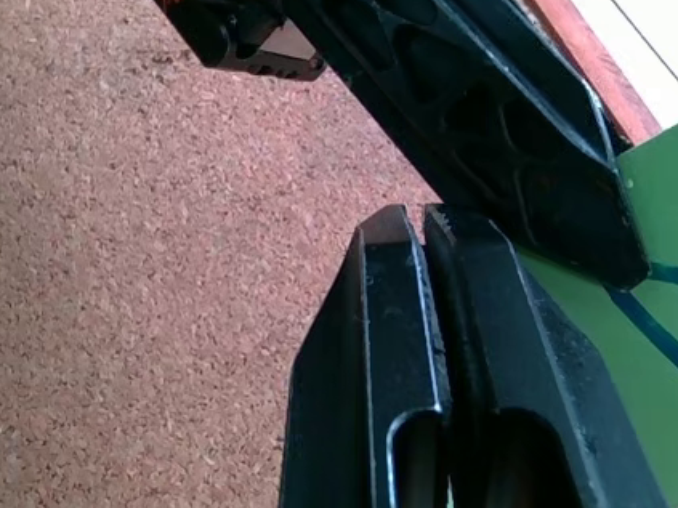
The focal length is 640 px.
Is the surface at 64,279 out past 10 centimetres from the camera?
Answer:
yes
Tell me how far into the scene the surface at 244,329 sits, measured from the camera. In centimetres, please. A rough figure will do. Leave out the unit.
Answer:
18
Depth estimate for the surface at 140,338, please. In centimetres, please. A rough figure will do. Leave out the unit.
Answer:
17
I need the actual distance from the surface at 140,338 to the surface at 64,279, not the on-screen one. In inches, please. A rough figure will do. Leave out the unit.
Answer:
1
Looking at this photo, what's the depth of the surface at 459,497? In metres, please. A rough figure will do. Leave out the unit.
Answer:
0.07
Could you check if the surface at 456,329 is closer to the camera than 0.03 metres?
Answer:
no
